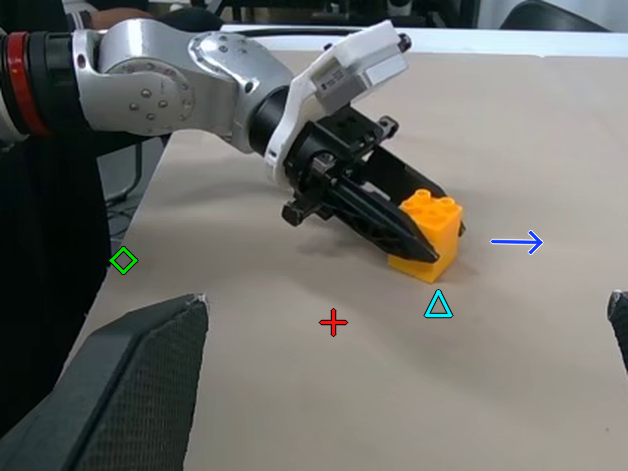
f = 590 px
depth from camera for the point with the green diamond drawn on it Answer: 34.6 cm
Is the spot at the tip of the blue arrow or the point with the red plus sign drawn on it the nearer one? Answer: the point with the red plus sign drawn on it
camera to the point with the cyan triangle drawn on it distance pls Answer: 31.2 cm
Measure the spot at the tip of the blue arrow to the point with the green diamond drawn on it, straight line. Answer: 25.2 cm
